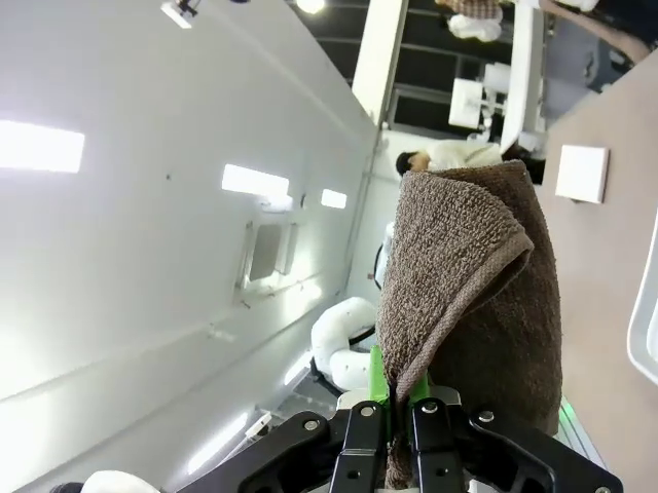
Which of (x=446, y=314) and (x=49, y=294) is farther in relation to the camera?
(x=49, y=294)

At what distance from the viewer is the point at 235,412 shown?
339.0 cm

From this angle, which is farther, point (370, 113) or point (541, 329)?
point (370, 113)

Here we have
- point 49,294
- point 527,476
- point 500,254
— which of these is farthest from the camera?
point 49,294

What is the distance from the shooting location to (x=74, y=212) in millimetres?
1448

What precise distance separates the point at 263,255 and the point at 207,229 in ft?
3.045

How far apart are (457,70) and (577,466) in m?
6.718

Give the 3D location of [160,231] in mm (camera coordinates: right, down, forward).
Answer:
(-948, -152, 2055)

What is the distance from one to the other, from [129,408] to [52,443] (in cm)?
60.9

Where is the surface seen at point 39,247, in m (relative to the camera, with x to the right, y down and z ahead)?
(-1.223, -0.046, 1.297)

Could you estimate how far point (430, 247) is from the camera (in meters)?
0.123

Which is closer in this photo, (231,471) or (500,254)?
(231,471)

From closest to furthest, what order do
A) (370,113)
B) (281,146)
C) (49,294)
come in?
(49,294), (281,146), (370,113)

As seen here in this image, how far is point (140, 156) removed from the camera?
176.5cm

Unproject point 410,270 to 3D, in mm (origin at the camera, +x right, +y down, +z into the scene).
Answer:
(30, 4, 126)

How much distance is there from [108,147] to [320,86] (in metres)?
2.645

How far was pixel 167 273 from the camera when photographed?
2.183 meters

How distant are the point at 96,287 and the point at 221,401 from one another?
1.855 m

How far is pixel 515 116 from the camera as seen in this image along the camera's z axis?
5.590 ft

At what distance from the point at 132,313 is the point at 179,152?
97.6 centimetres

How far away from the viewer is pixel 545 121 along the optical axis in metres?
3.668

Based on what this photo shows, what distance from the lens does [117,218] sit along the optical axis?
171.8 cm

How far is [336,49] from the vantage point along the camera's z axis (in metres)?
5.691
